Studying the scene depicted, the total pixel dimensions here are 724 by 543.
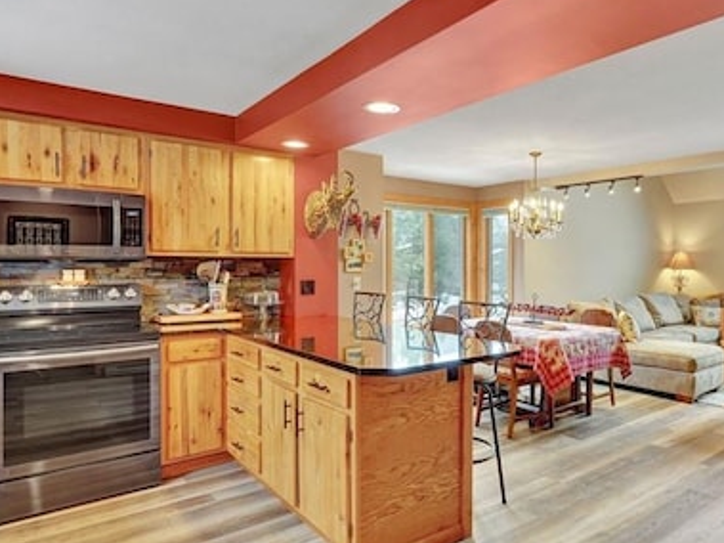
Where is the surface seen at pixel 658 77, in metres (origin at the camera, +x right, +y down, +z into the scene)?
(1.71, -1.12, 2.84)

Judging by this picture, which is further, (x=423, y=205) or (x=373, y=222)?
(x=423, y=205)

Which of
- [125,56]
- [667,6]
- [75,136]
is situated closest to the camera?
[667,6]

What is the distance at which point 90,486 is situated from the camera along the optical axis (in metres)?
3.29

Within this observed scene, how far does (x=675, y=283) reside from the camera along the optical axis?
7.78 m

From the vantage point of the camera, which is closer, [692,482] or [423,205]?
[692,482]

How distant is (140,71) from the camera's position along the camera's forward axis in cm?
311

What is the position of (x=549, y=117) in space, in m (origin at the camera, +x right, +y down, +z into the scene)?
(1.40, -1.14, 3.80)

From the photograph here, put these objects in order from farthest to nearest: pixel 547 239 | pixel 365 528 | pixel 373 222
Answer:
pixel 547 239 → pixel 373 222 → pixel 365 528

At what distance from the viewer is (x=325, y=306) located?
4380mm

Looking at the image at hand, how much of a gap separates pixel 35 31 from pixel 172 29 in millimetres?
606

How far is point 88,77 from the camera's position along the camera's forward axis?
10.6 ft

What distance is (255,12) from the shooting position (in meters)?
2.31

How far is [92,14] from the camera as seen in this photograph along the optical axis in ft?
7.98

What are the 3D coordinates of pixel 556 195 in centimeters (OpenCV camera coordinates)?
(261, -100, 679)

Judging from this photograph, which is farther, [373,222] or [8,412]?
[373,222]

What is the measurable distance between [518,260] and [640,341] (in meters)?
1.94

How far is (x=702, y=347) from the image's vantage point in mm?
5055

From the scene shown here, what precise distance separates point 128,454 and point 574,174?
17.1 feet

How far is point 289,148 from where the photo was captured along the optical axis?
13.1 feet

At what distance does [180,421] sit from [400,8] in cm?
273

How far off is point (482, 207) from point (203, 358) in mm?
4927

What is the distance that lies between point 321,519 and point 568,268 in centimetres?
529
